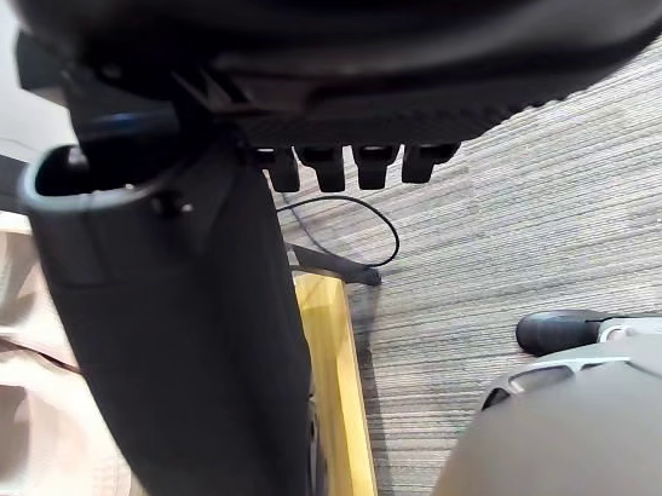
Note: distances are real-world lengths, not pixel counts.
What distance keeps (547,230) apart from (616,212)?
8.4 centimetres

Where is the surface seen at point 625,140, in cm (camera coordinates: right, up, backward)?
(40.3, 14.7, -49.1)

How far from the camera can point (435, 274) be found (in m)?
0.585

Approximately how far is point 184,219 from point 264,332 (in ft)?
0.074

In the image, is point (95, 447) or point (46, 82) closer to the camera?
point (46, 82)

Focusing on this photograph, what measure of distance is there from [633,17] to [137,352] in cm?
7.2

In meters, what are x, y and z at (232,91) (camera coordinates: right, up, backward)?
(-0.014, 0.022, -0.051)

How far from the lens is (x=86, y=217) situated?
3.7 cm

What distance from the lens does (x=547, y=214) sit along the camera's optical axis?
522 mm

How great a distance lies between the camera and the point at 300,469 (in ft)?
0.229

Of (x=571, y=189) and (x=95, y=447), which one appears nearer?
(x=95, y=447)

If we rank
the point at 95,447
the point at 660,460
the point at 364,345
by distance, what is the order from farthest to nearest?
the point at 364,345 > the point at 95,447 > the point at 660,460

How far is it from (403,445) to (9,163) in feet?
1.925

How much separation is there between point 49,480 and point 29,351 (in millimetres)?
81

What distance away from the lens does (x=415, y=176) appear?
11.1 cm

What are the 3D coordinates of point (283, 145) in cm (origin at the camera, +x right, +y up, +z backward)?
(-0.9, 1.9, -6.8)

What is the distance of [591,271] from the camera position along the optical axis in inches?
19.17

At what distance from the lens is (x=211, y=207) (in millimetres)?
46

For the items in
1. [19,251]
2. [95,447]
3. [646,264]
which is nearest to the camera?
[95,447]

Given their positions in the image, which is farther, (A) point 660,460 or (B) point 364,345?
(B) point 364,345

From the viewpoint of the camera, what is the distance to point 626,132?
49.1cm

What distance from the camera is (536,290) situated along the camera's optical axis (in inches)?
20.24

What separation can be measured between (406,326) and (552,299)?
0.698 ft
